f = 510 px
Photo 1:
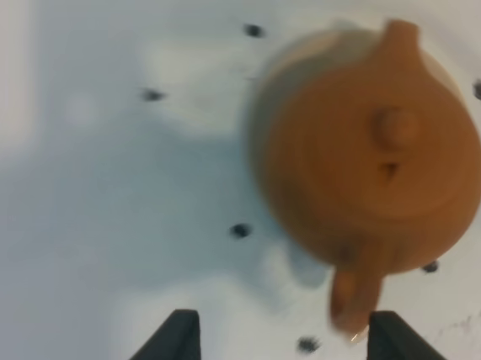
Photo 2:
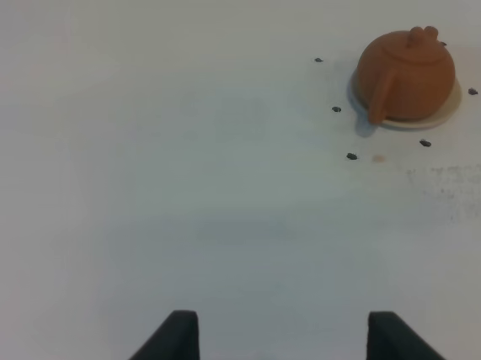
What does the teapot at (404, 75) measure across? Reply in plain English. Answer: The teapot at (404, 75) is roughly 0.084 m across.
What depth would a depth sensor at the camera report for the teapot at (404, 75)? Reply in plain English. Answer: Seen from the camera, the teapot at (404, 75) lies at a depth of 0.431 m.
